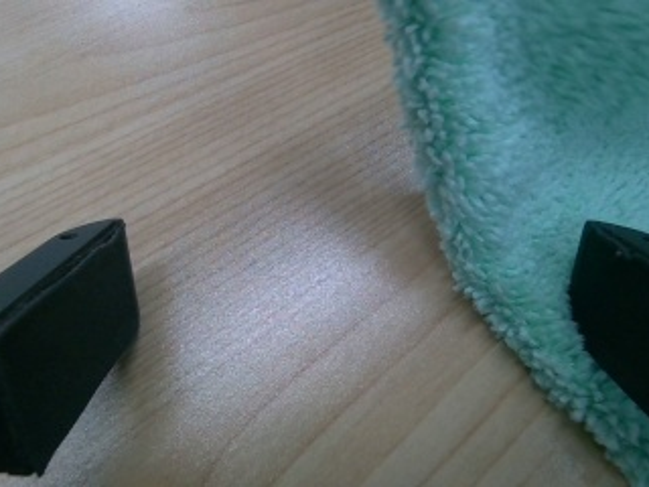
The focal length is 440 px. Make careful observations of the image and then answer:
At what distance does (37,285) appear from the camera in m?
0.06

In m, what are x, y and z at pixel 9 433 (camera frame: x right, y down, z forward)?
(-0.041, 0.025, 0.056)

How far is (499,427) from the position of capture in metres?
0.09

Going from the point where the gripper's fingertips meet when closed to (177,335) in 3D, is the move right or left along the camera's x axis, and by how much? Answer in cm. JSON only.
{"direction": "left", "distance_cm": 3.6}

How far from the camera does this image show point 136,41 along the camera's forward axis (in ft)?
0.41

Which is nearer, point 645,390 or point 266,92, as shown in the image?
point 645,390

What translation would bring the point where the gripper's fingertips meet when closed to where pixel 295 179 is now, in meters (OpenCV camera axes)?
(-0.012, -0.011, 0.002)

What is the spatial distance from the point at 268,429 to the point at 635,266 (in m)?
0.07

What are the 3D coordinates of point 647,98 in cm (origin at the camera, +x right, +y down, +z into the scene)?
(7.5, -3.4, 10.1)

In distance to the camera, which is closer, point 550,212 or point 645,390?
point 645,390

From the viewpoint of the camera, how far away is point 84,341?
6.9cm

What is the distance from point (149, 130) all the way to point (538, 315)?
0.10 metres

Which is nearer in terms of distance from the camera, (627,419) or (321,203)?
(627,419)

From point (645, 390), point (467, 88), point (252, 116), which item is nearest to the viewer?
point (645, 390)

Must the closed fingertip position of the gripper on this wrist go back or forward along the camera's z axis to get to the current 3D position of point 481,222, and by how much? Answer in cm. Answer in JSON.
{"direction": "back", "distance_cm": 1.7}

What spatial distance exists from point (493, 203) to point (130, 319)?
0.256 ft

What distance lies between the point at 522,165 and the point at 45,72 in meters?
0.13

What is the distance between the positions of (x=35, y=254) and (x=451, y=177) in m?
0.08

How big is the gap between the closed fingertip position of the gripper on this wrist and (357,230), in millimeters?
5

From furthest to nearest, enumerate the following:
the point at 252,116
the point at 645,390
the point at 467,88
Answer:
the point at 252,116
the point at 467,88
the point at 645,390

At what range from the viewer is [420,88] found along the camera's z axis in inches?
3.42

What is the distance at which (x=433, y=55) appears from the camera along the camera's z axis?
0.09 m

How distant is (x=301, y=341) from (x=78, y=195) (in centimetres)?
6.5

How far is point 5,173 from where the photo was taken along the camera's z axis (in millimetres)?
108

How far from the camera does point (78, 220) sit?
0.340ft

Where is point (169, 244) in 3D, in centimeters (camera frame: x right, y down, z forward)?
(-3.6, 0.0, 10.2)

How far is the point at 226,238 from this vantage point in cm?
10.3
